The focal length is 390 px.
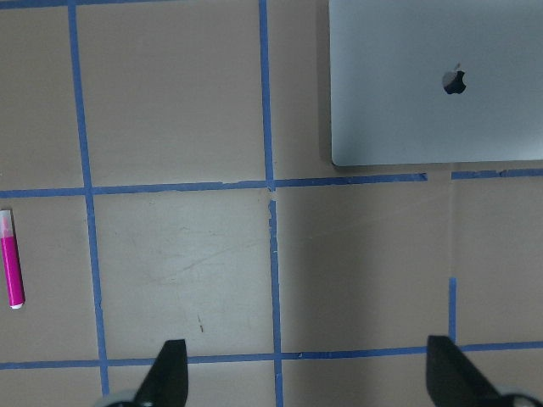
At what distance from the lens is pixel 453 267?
53.0cm

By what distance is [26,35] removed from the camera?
1.626 ft

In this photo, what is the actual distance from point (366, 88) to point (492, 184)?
210 mm

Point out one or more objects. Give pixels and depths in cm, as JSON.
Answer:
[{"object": "pen", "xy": [11, 259], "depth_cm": 51.9}]

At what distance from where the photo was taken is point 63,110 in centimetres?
50.6

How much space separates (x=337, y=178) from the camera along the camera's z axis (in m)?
0.517

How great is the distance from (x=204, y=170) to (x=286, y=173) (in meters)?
0.108

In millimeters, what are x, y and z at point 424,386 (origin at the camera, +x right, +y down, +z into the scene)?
(211, 254, 549)

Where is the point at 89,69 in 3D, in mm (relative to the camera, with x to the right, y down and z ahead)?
(-235, -172, 501)

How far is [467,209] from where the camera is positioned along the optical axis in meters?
0.521

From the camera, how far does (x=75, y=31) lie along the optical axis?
1.625 ft

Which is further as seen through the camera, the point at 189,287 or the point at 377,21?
the point at 189,287

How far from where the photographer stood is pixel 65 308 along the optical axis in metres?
0.535

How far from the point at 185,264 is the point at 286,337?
170mm

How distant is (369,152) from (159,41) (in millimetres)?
301

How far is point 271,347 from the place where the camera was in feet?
1.778

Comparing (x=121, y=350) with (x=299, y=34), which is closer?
(x=299, y=34)
